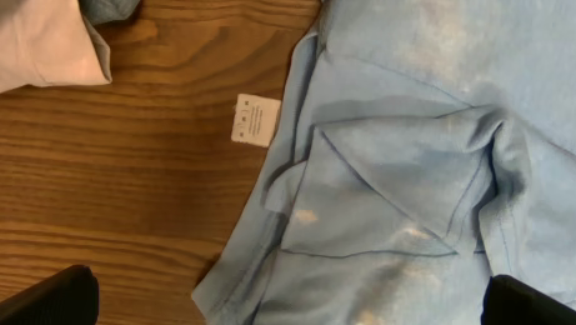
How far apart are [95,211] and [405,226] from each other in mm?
176

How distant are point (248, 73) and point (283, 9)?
3.9 centimetres

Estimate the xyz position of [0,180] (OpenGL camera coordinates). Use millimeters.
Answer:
(-172, -11, -243)

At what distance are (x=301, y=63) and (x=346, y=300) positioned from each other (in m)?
0.129

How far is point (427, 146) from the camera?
0.658 feet

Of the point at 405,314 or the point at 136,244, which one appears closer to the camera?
the point at 405,314

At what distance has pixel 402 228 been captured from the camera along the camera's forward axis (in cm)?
20.0

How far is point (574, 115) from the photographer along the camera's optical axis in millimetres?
210

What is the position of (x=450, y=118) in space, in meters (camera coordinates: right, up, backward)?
(0.082, 0.023, -0.203)

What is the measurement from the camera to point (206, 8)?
0.218 m

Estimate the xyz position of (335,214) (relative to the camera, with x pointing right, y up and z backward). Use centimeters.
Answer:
(2.4, -2.6, -20.3)

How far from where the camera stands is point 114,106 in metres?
0.231

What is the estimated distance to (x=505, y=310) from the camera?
0.087 m

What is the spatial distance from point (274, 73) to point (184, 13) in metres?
0.059

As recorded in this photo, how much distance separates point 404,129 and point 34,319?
0.558 feet

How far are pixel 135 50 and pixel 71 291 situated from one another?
16.8 cm

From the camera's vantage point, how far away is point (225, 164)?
230mm

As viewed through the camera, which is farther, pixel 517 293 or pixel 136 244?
pixel 136 244

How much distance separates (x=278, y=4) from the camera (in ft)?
0.706

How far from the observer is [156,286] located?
0.805ft

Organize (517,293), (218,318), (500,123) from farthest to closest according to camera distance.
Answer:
(218,318) > (500,123) > (517,293)

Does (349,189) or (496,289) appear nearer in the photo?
(496,289)

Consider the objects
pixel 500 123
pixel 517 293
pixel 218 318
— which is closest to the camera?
pixel 517 293
